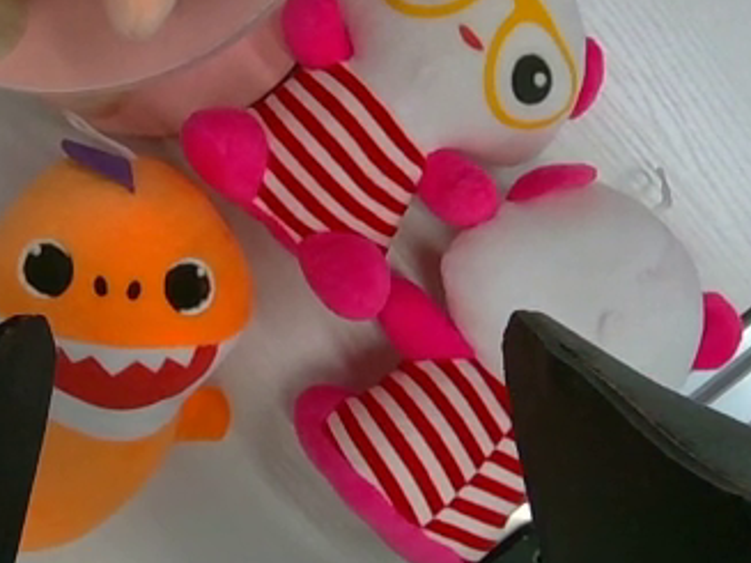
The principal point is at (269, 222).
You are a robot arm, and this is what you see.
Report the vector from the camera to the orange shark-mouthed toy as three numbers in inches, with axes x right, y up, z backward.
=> (-2.5, -0.4, -14.1)
